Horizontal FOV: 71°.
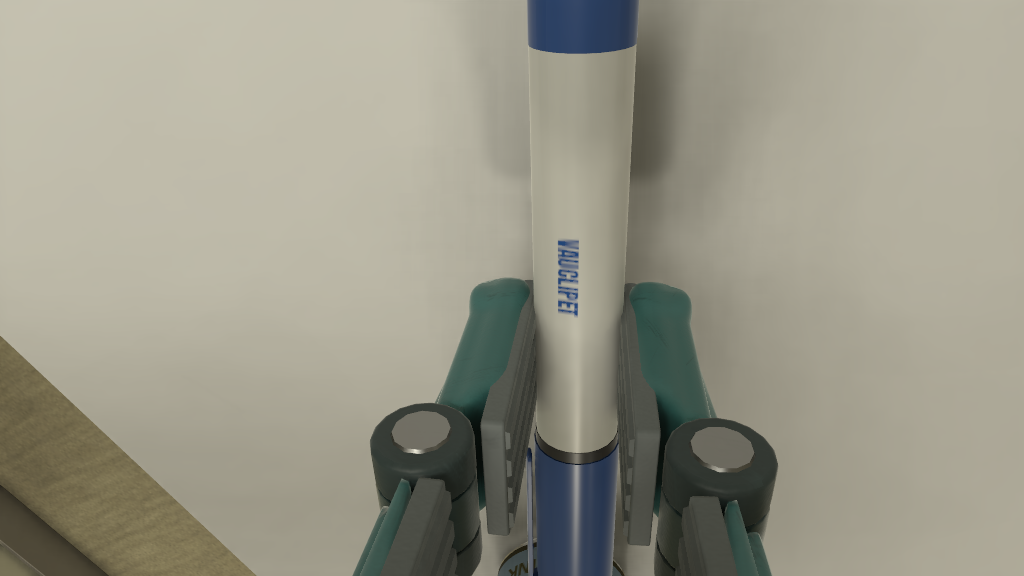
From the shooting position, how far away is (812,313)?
0.18 meters

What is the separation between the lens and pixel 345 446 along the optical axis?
0.22 m

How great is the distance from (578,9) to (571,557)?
114 millimetres

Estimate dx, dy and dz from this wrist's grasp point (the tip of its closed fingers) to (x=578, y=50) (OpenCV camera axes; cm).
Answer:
(-0.2, -5.1, -2.9)

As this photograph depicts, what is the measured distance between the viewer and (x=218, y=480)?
0.23 metres

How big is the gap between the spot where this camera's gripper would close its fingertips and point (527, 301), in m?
0.02

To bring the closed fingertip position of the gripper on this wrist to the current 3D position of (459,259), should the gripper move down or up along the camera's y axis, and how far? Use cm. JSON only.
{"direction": "up", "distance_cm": 2.4}

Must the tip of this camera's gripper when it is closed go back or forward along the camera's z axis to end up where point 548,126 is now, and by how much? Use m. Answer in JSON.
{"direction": "back", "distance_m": 0.022}

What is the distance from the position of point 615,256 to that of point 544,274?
13 mm

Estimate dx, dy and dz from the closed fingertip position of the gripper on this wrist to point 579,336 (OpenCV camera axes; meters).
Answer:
(0.000, -0.008, -0.005)

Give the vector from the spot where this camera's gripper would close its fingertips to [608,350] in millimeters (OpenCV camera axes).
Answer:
(6, -5, -1)

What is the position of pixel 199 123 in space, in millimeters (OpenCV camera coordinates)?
(-75, -39, 172)

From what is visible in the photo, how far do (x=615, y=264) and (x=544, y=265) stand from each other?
0.041 ft

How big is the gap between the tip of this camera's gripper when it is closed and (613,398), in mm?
12

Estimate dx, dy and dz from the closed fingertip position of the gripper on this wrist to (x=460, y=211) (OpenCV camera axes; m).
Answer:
(-0.025, -0.035, 0.040)

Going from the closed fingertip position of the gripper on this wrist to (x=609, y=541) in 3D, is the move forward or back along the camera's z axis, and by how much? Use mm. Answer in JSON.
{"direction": "forward", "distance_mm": 26}

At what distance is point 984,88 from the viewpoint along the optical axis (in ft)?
0.48

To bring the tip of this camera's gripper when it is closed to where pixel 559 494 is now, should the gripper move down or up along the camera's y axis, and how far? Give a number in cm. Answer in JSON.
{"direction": "down", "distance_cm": 2.7}

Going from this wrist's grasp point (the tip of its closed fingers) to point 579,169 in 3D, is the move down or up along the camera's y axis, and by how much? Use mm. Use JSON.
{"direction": "up", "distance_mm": 35}

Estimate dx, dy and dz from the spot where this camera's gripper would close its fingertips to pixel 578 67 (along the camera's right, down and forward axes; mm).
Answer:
(-2, -49, -28)
